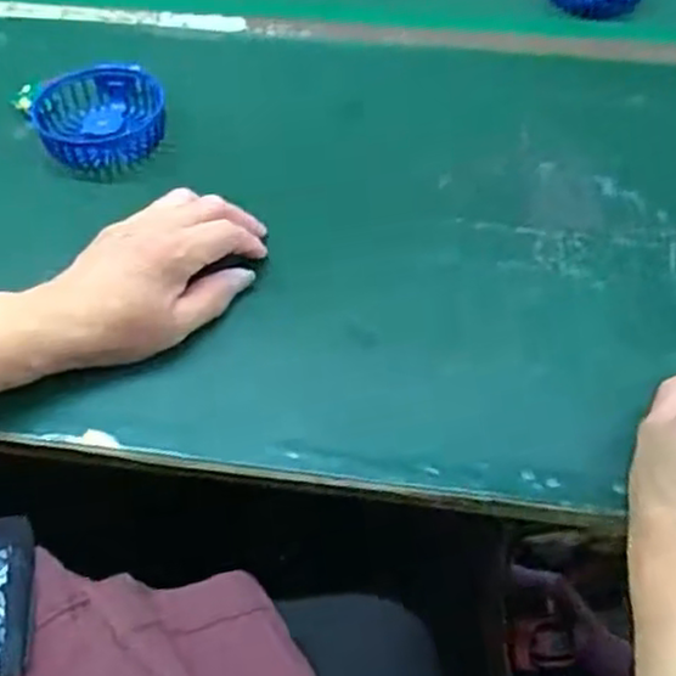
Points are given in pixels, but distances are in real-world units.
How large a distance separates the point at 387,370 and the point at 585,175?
220mm

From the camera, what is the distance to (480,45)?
2.186 feet

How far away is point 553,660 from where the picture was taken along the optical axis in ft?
2.805

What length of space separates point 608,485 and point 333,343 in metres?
0.163

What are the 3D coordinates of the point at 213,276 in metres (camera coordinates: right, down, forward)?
(-0.072, -0.036, 0.476)

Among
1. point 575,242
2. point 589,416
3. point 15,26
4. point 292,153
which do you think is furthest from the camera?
point 15,26

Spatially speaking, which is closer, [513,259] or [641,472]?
[641,472]

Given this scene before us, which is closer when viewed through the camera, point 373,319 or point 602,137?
point 373,319

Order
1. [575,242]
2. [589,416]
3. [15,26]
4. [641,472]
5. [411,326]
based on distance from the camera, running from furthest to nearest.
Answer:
[15,26]
[575,242]
[411,326]
[589,416]
[641,472]

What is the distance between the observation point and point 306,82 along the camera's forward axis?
0.625m

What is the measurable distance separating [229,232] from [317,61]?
23.4 cm

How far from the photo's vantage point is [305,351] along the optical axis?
46.6cm

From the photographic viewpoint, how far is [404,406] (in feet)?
1.444

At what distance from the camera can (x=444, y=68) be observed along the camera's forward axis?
0.631 meters

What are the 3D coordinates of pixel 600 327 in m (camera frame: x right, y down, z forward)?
(0.150, -0.006, 0.472)

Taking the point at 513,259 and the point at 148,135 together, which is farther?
the point at 148,135

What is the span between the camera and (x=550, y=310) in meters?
0.485

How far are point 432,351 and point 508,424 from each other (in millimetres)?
60

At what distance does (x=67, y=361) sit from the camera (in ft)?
1.448

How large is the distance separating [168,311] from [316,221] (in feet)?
0.431

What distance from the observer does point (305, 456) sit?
1.395 ft

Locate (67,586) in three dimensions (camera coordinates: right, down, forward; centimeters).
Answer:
(-8.8, 8.1, 27.6)

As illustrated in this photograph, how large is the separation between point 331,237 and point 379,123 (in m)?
0.119
